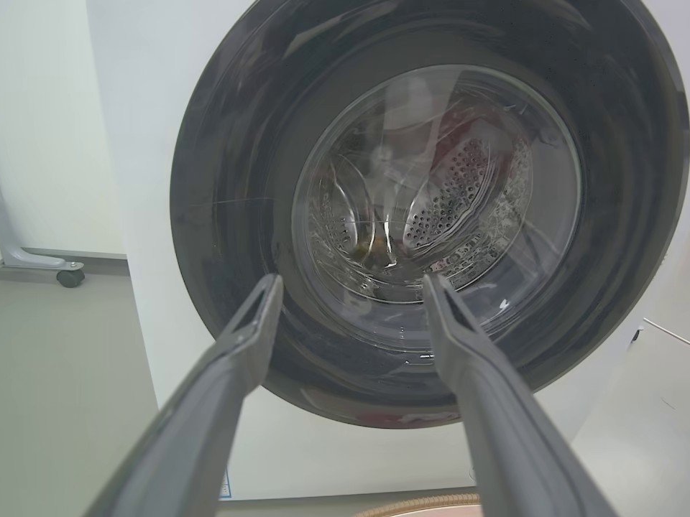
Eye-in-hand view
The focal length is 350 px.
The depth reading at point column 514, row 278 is 0.42 metres.
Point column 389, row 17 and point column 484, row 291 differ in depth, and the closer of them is point column 389, row 17.
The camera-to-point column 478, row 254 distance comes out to 0.43 metres.
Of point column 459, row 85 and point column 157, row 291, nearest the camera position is point column 459, row 85.
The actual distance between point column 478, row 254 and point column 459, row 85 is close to 0.20 metres.
